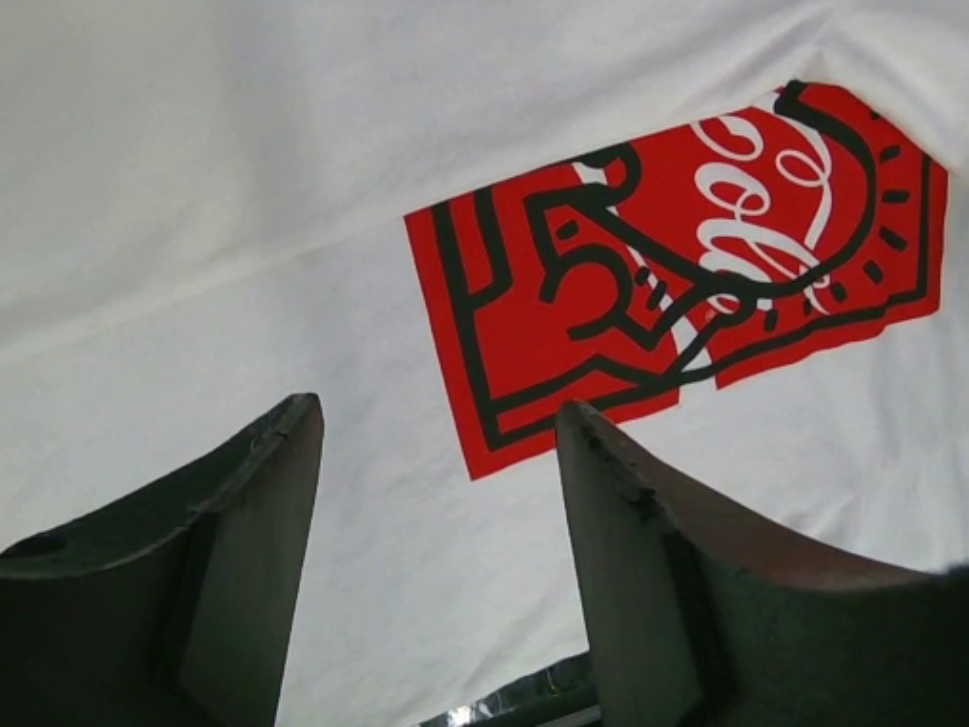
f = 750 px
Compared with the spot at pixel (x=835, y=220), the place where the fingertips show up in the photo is lower.
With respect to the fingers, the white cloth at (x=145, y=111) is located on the left.
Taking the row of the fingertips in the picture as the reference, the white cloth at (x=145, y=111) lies above it.
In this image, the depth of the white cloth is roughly 236 millimeters.
